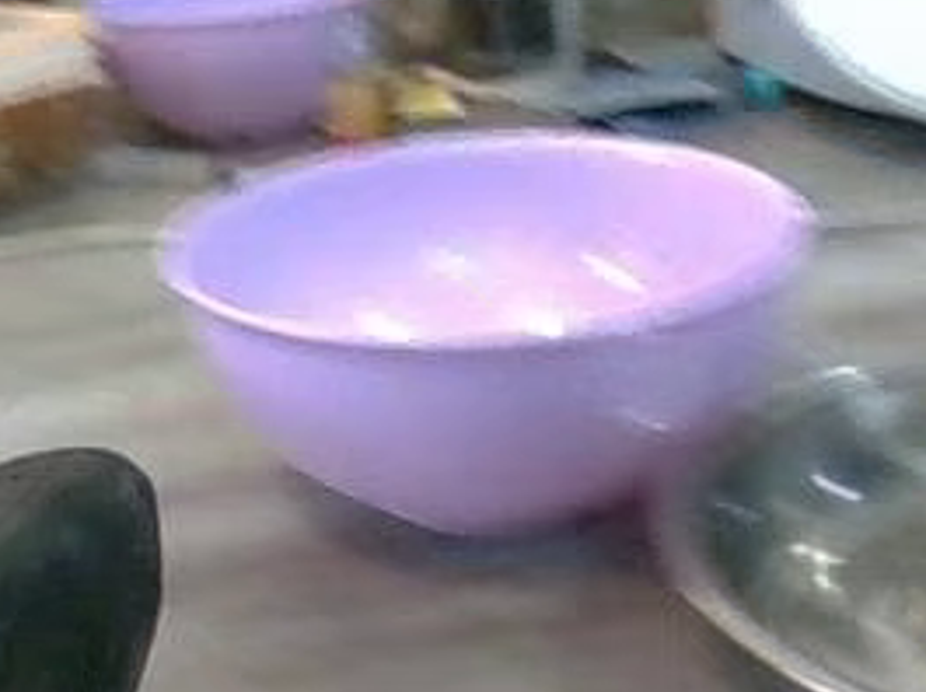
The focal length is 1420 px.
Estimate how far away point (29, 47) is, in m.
0.596
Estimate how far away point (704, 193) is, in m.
0.366
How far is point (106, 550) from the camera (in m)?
0.090
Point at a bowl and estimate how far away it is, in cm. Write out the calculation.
Pixel: (529, 393)
Edge pixels: (197, 332), (780, 332)
Size in the image = 780 - 197 = 583 px
True size ≈ 12.3 cm
Distance from the camera = focal length * true size / size in the image = 1420 * 12.3 / 583 = 30.0 cm
